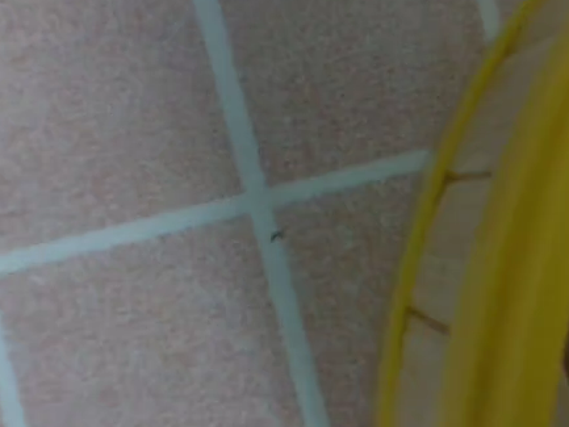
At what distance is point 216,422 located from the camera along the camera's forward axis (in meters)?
0.175

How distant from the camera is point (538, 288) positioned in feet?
0.298

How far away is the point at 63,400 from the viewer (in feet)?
0.571

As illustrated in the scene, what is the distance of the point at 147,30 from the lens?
178 millimetres

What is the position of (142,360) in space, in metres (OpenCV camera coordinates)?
(-0.021, 0.021, 0.175)

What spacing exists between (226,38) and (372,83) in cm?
2.2

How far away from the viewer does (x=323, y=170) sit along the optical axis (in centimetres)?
17.7

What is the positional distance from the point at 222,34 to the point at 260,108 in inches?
0.47

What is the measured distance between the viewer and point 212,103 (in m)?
0.178

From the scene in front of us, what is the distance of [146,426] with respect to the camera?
17.4cm

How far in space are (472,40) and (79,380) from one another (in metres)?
0.076

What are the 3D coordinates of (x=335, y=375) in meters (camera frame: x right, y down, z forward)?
(0.008, 0.024, 0.175)

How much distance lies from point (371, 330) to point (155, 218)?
3.5cm

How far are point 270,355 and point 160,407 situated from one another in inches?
0.69

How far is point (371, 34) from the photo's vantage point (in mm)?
178

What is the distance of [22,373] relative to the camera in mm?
174

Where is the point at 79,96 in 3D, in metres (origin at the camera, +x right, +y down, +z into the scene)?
(-0.029, -0.017, 0.177)
